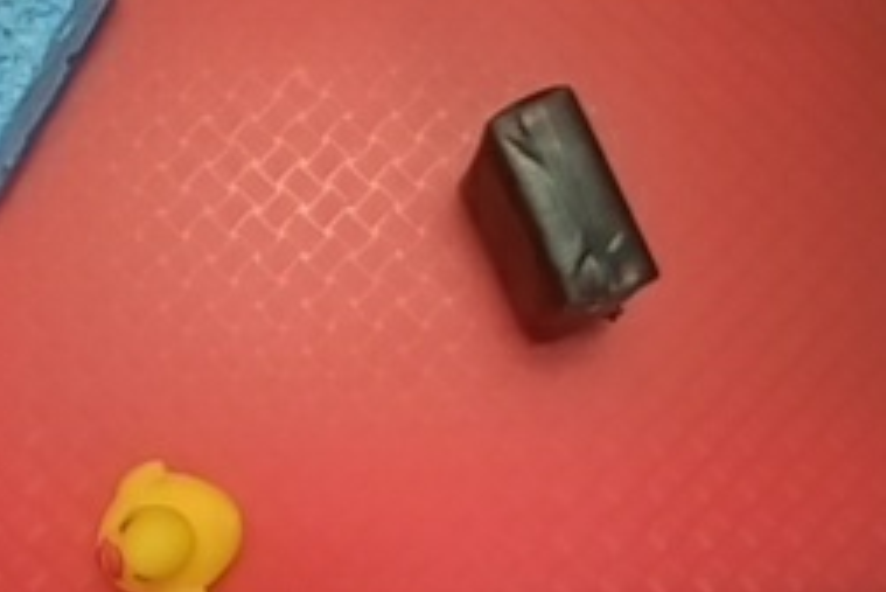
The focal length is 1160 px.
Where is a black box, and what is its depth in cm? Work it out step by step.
Location: (565, 211)
Edge pixels: (500, 110), (599, 319)
Size in the image = sqrt((599 - 500)**2 + (319 - 110)**2) = 231 px
Actual size ~ 4.9 cm
Depth = focal length * actual size / size in the image = 1160 * 4.9 / 231 = 24.6 cm
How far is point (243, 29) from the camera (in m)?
0.281
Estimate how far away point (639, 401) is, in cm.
28.1
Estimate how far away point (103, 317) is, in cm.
27.8
